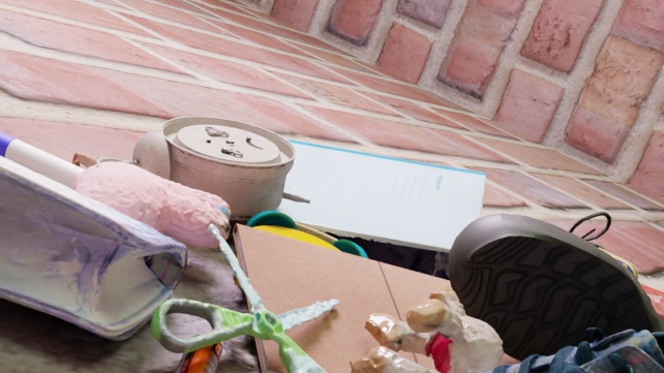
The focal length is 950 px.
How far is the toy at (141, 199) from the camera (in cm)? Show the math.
Edge pixels: (88, 168), (228, 234)
True span ≈ 10.2 cm
Span in the image = √((228 - 88)² + (234 - 168)²) = 155 px
Depth = focal length · true span / span in the image = 950 · 10.2 / 155 = 62.5 cm
